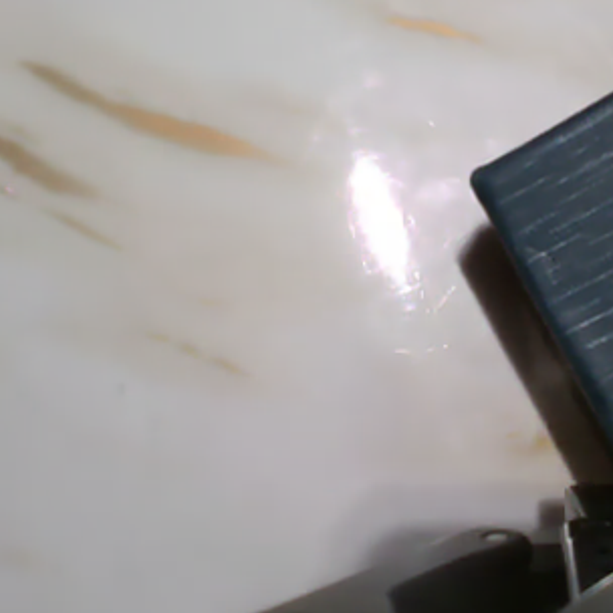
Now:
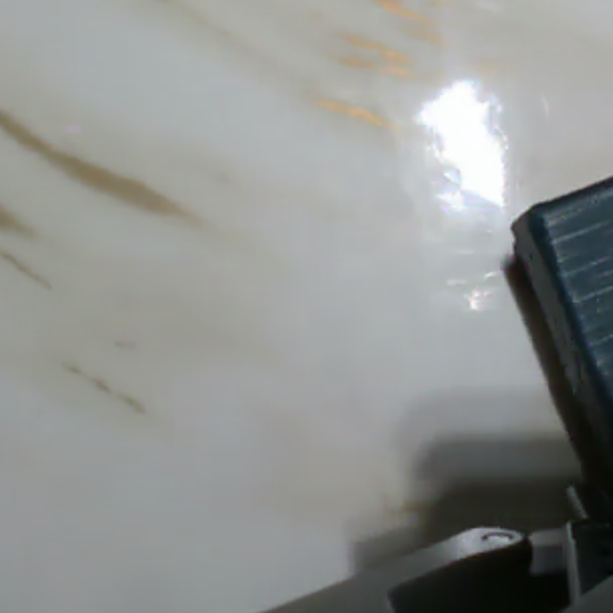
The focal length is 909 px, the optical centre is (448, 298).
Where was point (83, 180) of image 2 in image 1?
[144, 130]
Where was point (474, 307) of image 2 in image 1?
hidden
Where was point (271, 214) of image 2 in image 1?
[351, 143]
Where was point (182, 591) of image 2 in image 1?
[303, 566]
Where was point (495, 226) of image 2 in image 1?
hidden
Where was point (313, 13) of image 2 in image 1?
out of view
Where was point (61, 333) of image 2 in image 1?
[138, 298]
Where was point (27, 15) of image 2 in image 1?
out of view
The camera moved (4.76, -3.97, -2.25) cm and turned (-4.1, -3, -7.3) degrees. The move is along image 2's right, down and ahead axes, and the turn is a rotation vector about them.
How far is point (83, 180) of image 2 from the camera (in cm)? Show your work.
In image 1: (144, 130)
Lens distortion: small
Without the rotation = (144, 130) rotated by (4.1, 3, 7.3) degrees = (219, 30)
Parallax in y = 30 - 180 = -150 px
Pixels from centre = 30 - 298 = -268 px
Depth = (focal length · move down - pixels from centre · move ahead) / parallax = (909 · (-3.97) - (-268) · (-2.25)) / (-150) = (-3608.73 - 603) / (-150) = -4211.73 / (-150) = 28.1 cm
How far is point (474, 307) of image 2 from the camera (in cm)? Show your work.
In image 1: hidden, so can't triangulate
Depth ≈ 28.3 cm
